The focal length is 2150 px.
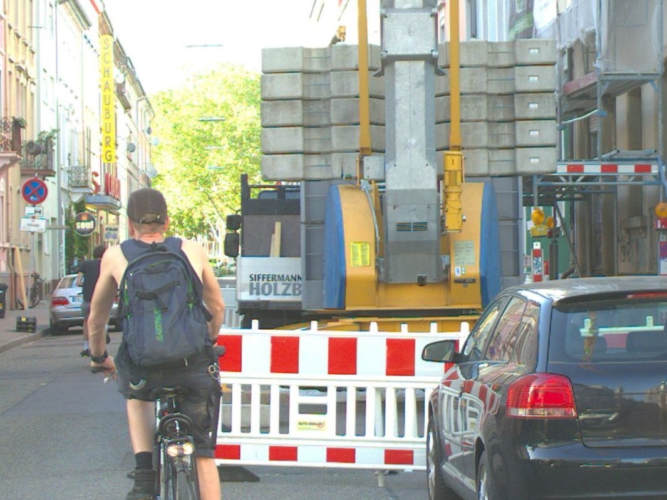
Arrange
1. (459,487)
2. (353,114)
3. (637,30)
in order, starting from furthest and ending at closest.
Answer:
(637,30), (353,114), (459,487)

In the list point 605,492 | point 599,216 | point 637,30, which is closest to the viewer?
point 605,492

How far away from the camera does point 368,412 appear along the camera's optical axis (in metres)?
21.9

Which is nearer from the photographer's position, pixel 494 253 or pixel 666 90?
pixel 494 253

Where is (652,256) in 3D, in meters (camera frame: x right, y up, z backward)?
(4.27, -0.09, -28.71)

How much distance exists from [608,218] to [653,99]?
4.41 meters

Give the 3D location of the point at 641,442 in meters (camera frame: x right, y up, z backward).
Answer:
(1.39, -0.86, -9.66)

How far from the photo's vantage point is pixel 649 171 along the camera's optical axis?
82.8 feet

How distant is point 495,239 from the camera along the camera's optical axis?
21684mm

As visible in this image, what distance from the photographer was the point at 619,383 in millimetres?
9848

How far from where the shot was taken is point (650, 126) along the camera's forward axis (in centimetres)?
2893

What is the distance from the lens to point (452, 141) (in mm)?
21249

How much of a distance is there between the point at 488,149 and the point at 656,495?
13619 mm

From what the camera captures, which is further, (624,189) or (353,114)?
(624,189)

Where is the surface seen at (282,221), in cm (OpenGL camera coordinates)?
(-74, 41, -3131)

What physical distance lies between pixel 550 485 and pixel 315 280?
52.3 feet

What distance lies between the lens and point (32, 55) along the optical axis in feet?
215

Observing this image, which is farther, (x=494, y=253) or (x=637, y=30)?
(x=637, y=30)

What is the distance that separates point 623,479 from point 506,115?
13730 millimetres

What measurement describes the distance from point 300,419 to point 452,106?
342 centimetres

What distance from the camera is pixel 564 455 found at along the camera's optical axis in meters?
9.72

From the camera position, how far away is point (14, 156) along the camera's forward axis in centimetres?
5802

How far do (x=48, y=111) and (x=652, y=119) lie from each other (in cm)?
4557
